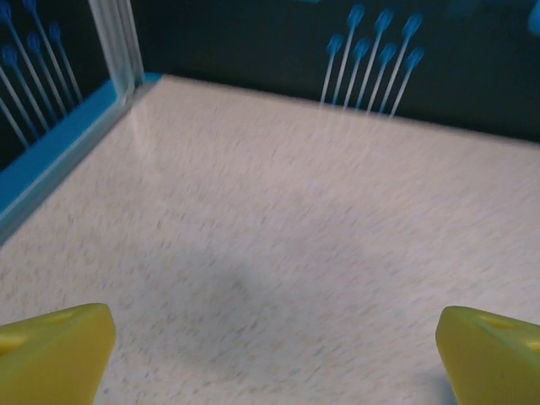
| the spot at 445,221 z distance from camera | 35.8cm. |
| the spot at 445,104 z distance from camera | 48.7cm. |
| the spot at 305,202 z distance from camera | 36.1cm. |
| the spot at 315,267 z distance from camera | 30.5cm. |
